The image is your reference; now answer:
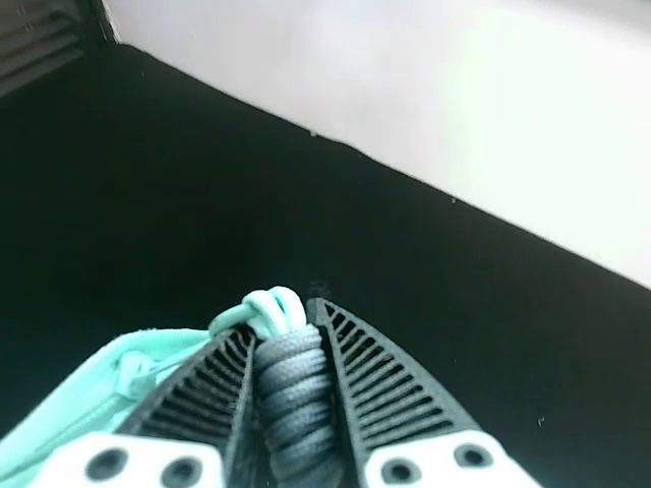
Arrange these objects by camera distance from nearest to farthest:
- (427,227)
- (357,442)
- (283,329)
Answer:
(357,442) → (283,329) → (427,227)

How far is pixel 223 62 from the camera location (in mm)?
579

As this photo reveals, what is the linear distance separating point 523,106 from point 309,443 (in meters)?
0.387

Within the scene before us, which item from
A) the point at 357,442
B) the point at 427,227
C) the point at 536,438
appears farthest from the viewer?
the point at 427,227

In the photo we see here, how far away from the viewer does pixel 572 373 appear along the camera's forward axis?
1.282ft

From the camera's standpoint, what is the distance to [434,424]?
0.273 ft

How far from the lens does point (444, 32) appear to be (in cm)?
39.4

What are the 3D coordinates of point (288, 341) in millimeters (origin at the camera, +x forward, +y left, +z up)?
(111, 12, -23)

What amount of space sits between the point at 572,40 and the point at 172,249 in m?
0.393

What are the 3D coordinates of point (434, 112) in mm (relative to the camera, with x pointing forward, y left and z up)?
(456, -97, 131)

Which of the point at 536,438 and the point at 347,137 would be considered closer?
the point at 536,438

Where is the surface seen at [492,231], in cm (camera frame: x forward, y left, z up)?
(48.9, -16.5, 1.4)

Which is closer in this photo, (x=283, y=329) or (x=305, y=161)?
(x=283, y=329)

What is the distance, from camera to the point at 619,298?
1.460ft

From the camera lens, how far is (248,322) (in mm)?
121

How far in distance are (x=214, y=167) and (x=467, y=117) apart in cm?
28.3

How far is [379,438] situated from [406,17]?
40.4 cm

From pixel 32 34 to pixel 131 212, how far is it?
382 mm

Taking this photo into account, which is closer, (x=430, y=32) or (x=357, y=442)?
(x=357, y=442)

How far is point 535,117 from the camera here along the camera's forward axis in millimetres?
411

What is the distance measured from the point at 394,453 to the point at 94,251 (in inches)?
17.72

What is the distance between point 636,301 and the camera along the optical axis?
0.445m

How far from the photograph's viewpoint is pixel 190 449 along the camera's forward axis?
0.236 feet
